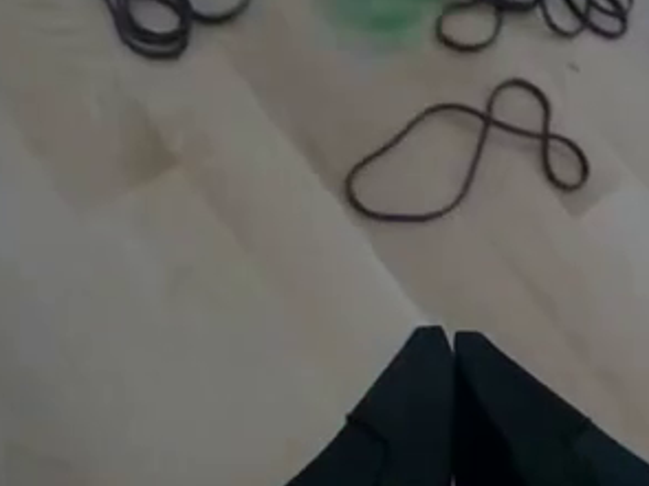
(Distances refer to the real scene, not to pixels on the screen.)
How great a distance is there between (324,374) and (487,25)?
18.7cm

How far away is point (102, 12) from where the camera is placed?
0.300m

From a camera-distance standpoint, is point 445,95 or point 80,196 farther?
point 445,95

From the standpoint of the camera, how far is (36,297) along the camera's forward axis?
25.2 centimetres

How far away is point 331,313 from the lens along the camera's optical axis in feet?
0.885

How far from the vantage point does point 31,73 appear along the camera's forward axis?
0.284 meters

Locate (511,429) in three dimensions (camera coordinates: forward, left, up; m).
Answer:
(0.070, -0.019, -0.019)

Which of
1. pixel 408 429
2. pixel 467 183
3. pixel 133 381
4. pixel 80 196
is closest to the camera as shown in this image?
pixel 408 429

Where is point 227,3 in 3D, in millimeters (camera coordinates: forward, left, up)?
(313, 41, 104)

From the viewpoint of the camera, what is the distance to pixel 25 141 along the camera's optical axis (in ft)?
0.896

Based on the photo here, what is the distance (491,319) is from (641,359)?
0.067m

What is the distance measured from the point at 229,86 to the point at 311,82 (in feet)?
0.113

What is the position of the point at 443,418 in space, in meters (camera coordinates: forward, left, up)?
(0.073, -0.012, -0.018)

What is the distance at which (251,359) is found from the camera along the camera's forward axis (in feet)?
0.845

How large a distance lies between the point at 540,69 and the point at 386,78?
7.8 centimetres

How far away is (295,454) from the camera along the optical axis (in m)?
0.248

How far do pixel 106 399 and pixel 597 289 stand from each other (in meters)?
0.197

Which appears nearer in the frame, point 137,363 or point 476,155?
point 137,363

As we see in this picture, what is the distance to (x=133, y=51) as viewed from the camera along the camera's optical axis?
0.296 meters

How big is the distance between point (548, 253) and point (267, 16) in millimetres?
159

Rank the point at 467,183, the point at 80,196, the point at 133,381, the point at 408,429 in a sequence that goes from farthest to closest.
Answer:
the point at 467,183 > the point at 80,196 > the point at 133,381 > the point at 408,429

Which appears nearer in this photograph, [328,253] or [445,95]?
[328,253]

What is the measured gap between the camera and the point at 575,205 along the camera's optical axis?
0.309 metres
